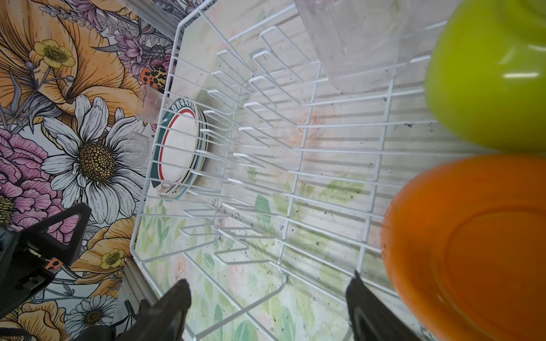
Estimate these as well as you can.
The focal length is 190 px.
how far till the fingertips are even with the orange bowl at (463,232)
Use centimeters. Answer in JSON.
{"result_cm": 0.6}

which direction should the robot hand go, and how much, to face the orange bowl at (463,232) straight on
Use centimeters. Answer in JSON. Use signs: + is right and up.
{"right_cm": 9.2, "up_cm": 2.8}

